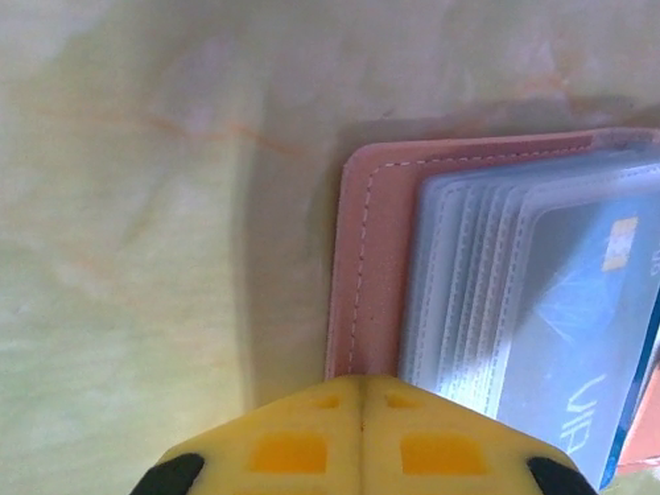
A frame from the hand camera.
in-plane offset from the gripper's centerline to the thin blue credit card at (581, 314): 4.3 centimetres to the right, 0.4 centimetres up
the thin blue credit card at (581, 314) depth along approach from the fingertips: 1.1 centimetres
